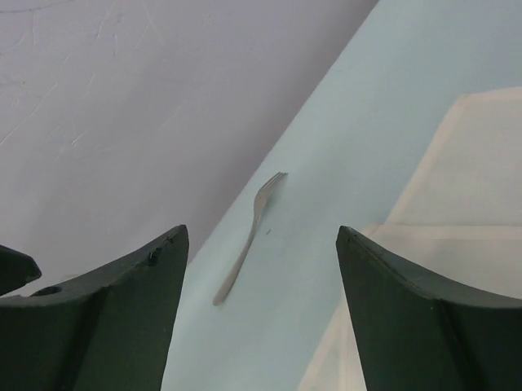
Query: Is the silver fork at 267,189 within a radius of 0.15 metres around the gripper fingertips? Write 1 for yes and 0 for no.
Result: 0
